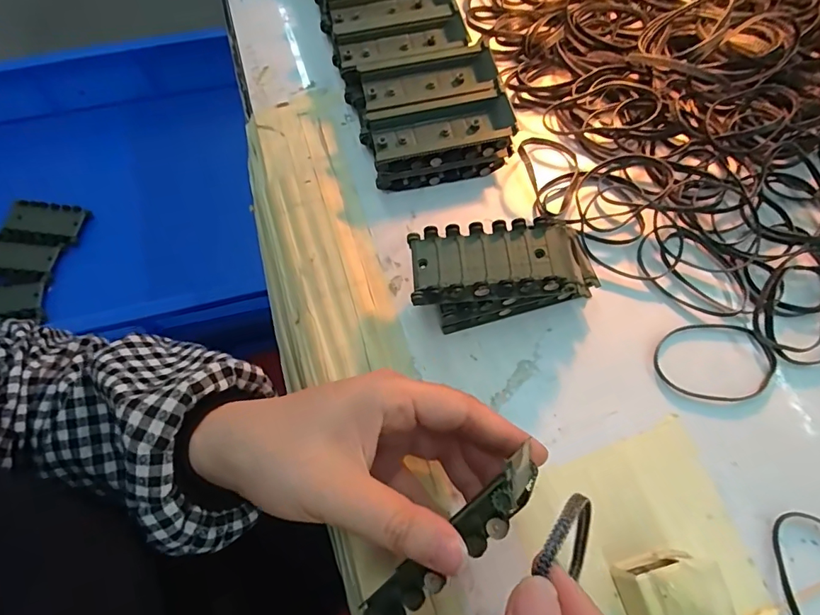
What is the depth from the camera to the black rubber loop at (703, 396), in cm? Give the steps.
Edge pixels: (653, 362), (777, 362)
Real span parallel to the image plane ≈ 7.3 cm
Span in the image = 777 - 653 = 124 px
Focal length ≈ 470 px
Distance from the camera = focal length × real span / span in the image = 470 × 7.3 / 124 = 27.7 cm
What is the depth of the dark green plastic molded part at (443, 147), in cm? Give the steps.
Edge pixels: (375, 169), (516, 125)
Real span parallel to the image plane ≈ 10.5 cm
Span in the image = √((516 - 375)² + (169 - 125)²) = 148 px
Distance from the camera = focal length × real span / span in the image = 470 × 10.5 / 148 = 33.3 cm
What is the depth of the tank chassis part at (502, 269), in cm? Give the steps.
Edge pixels: (410, 299), (584, 254)
Real span parallel to the image plane ≈ 10.8 cm
Span in the image = √((584 - 410)² + (299 - 254)²) = 180 px
Distance from the camera = focal length × real span / span in the image = 470 × 10.8 / 180 = 28.2 cm
